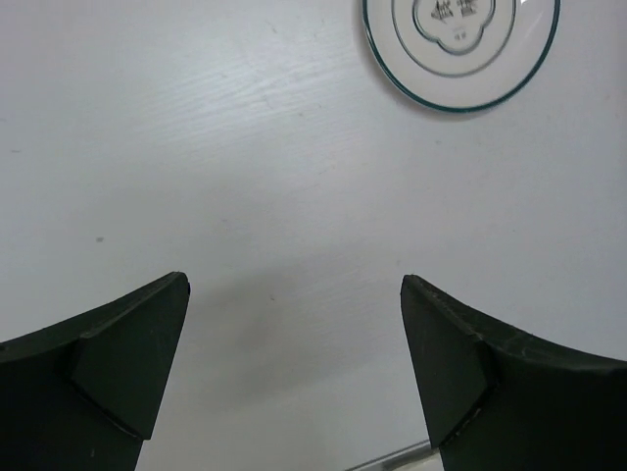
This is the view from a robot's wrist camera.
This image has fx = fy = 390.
Operator: Calculate the distance from the surface at (398,163) to the surface at (63,441). Give it in m. No need to be exact. Answer in a sentence.
Robot: distance from the surface at (398,163) to the surface at (63,441) is roughly 0.33 metres
Operator: depth of the surface at (351,242)
Give it in m. No need to be exact. Answer in a sentence.
Robot: The z-distance from the camera to the surface at (351,242) is 0.37 metres.
Operator: What's the camera's distance to the surface at (220,94)? Give it in m. No need to be exact. Answer in a sentence.
Robot: From the lens, the surface at (220,94) is about 0.33 metres away.
Operator: Which object, the surface at (554,69) or the surface at (15,381), has more distance to the camera? Answer in a sentence.
Robot: Comparing how far the surface at (554,69) and the surface at (15,381) are from the camera, the farther is the surface at (554,69).
Operator: What's the range from the camera to the surface at (398,163)? Give it in m. No need to be exact. Answer in a sentence.
Robot: Seen from the camera, the surface at (398,163) lies at a depth of 0.36 metres.
Operator: Work out how far the surface at (351,242) is from the surface at (593,78). Give it in m. No need to be exact. Answer in a sentence.
Robot: Going straight from the surface at (351,242) to the surface at (593,78) covers 0.29 metres.
